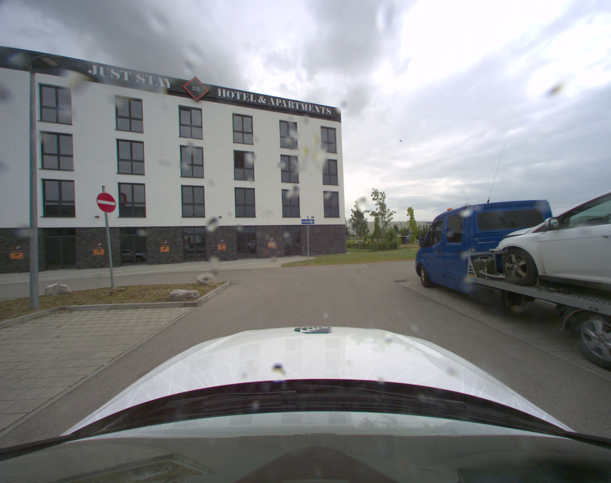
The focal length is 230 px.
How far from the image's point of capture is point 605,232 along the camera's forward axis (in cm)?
262

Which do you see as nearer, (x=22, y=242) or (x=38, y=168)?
(x=38, y=168)

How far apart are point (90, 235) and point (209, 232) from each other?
7723mm

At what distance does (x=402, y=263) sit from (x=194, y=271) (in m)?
11.6

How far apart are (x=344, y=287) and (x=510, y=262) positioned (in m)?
4.24

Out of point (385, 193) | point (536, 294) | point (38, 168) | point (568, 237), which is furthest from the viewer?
point (385, 193)

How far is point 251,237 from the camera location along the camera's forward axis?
20.2 meters

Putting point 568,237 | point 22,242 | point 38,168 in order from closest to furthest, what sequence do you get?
point 568,237 < point 38,168 < point 22,242

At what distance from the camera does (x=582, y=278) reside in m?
2.91

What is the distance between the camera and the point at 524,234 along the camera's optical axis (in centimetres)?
373

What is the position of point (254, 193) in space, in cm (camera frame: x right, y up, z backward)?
(-486, 404, -2013)

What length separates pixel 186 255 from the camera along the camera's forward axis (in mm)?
18492

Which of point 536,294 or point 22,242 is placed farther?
point 22,242

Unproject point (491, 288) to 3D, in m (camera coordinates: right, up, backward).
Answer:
(3.36, -0.87, -4.22)

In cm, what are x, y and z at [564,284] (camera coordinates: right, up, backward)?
(395, -68, -354)

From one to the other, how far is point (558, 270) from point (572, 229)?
60cm

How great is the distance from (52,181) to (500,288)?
24.3m

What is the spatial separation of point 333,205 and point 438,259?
57.1 feet

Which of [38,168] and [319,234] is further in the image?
[319,234]

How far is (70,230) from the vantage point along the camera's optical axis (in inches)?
633

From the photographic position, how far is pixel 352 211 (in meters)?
32.1

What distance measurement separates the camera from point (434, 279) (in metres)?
6.63

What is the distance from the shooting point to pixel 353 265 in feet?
42.8
